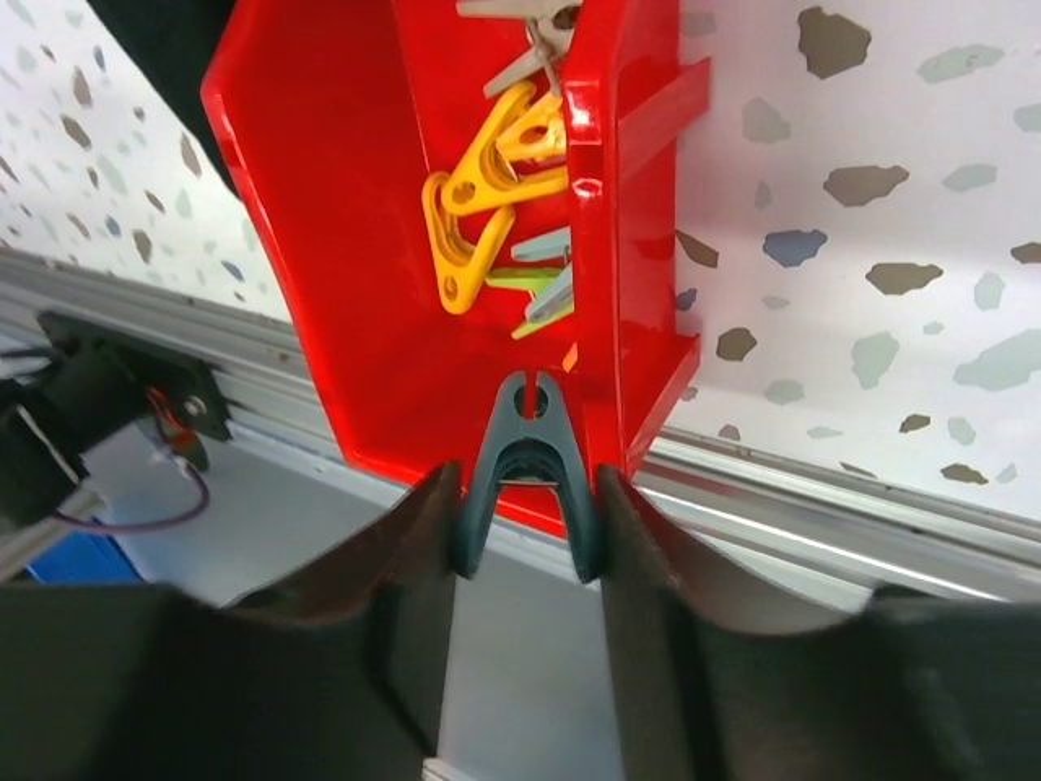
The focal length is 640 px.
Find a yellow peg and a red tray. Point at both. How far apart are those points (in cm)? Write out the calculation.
Yellow peg: pixel (537, 137), depth ~ 20.7 cm
Red tray: pixel (337, 101), depth ~ 20.3 cm
Offset across the image ~ 6.5 cm
Depth offset = 20.7 - 20.3 = 0.4 cm
Total distance = sqrt(offset across the image**2 + depth offset**2) = sqrt(6.5**2 + 0.4**2) = 6.5 cm
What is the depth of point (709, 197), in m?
0.202
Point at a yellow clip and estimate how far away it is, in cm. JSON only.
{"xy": [461, 264], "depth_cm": 24.8}
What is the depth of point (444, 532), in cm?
11.8
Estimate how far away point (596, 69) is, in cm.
12.2
